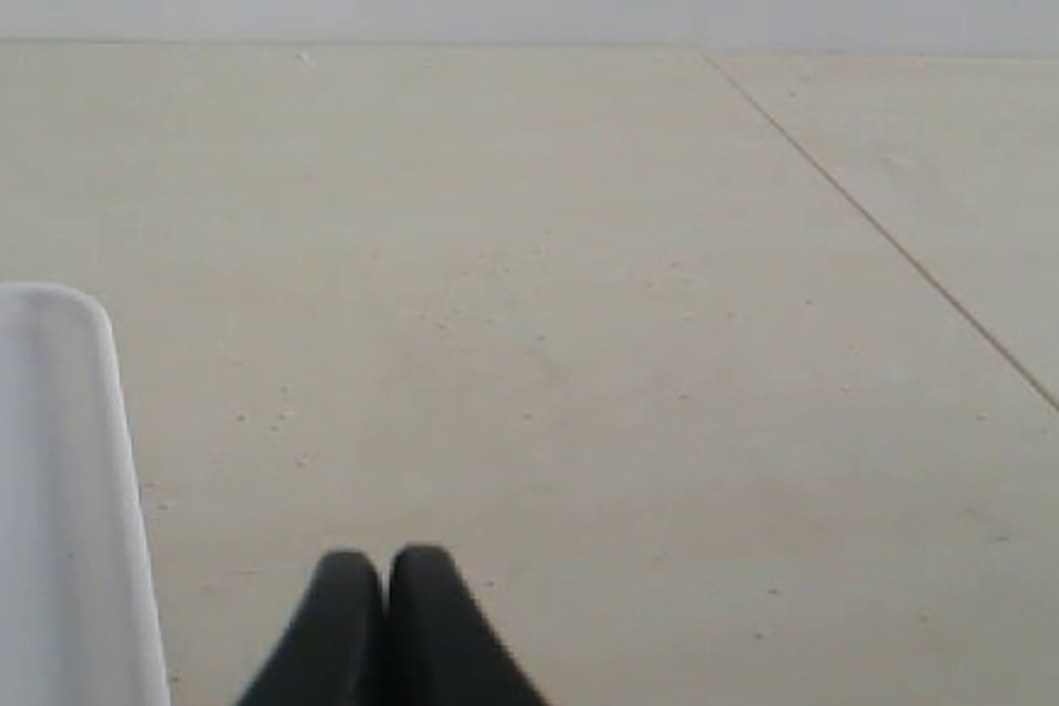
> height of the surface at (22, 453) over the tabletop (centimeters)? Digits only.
0.0
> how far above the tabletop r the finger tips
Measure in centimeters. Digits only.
17.6
